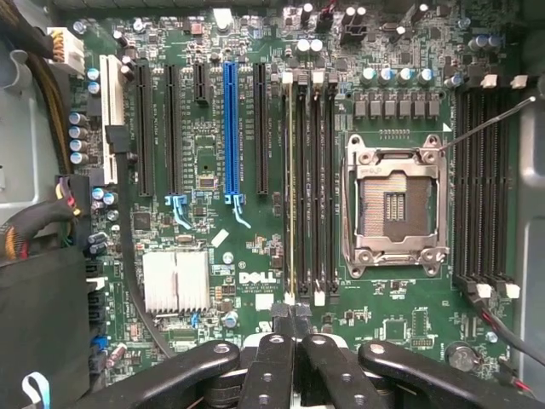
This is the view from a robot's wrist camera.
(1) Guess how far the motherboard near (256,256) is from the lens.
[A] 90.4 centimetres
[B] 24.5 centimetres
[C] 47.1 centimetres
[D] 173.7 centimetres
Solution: B
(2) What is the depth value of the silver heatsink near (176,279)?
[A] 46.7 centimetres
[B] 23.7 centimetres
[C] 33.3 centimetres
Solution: B
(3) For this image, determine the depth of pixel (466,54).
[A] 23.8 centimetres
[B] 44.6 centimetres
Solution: A
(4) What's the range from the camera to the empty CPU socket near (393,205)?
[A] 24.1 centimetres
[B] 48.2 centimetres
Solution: A
